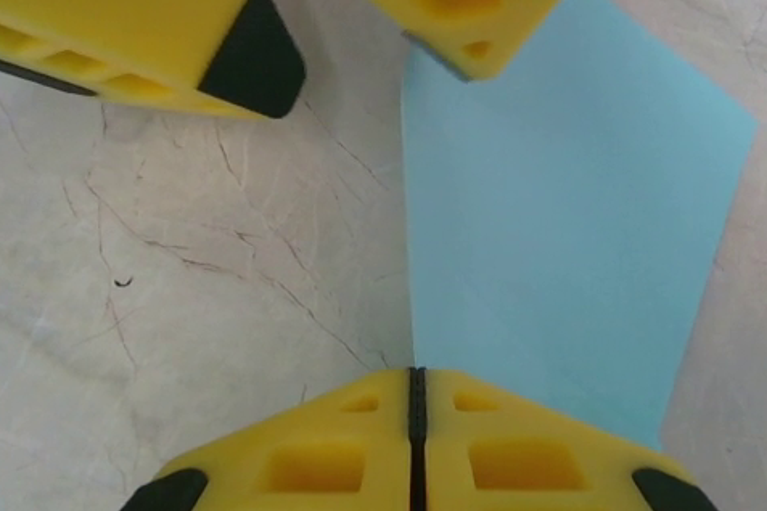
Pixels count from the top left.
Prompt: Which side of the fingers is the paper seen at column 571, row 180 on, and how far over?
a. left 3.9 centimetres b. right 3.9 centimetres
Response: b.

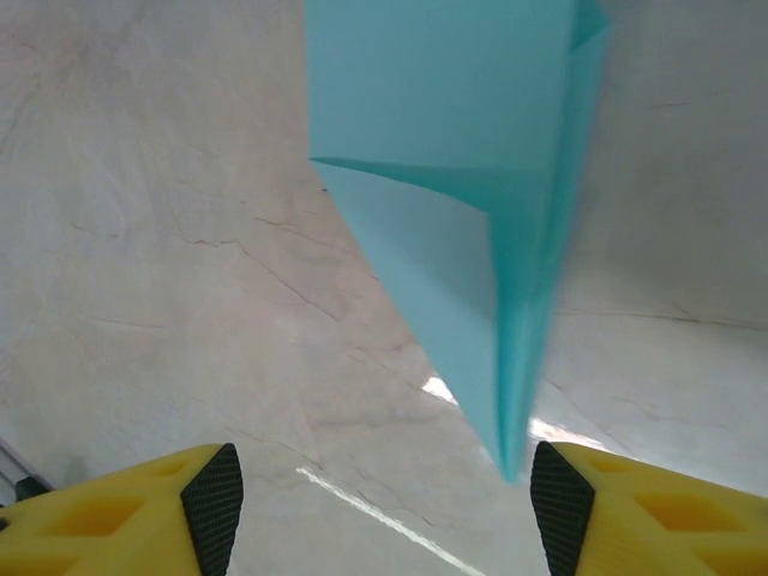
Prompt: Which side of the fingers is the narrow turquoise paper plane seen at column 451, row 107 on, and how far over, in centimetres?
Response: right 2.0 centimetres

